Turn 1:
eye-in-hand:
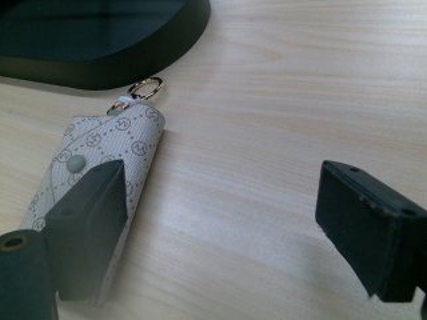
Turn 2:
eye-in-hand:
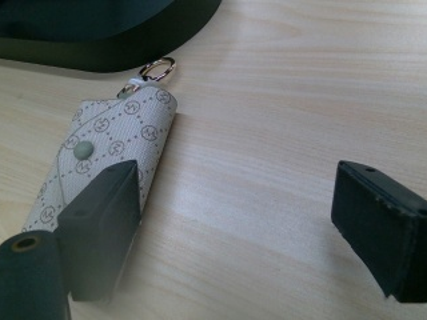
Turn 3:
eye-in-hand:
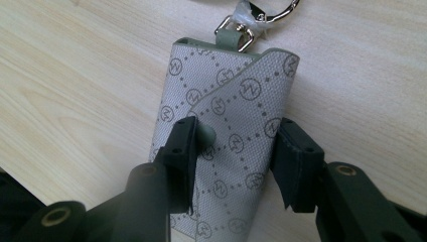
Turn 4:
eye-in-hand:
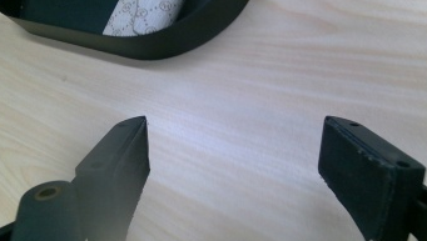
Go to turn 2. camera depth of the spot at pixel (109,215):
7.3 cm
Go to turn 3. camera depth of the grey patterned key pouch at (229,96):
8.0 cm
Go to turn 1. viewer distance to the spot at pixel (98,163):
15.1 cm
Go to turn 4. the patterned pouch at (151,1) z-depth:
20.1 cm
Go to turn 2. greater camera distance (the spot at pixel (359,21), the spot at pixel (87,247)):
the spot at pixel (359,21)
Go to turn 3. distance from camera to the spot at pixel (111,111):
14.3 cm
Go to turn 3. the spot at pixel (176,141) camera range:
7.5 cm
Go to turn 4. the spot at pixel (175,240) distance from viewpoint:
15.4 cm
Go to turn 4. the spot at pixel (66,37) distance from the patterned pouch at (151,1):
9.2 cm
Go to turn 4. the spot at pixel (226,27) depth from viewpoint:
20.0 cm
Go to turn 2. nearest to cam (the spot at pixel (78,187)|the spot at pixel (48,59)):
the spot at pixel (78,187)
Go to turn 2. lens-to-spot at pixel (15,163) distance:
19.8 cm
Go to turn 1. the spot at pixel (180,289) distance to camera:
13.6 cm
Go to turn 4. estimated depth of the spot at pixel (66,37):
23.6 cm
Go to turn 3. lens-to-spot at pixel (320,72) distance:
10.5 cm
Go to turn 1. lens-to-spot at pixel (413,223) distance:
6.6 cm
